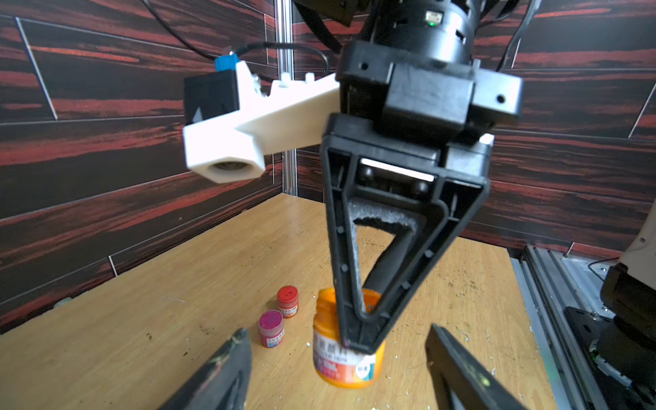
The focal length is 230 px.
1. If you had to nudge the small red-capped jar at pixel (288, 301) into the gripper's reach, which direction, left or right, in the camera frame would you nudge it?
right
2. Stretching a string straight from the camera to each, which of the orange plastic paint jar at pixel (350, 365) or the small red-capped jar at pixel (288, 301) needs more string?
the small red-capped jar
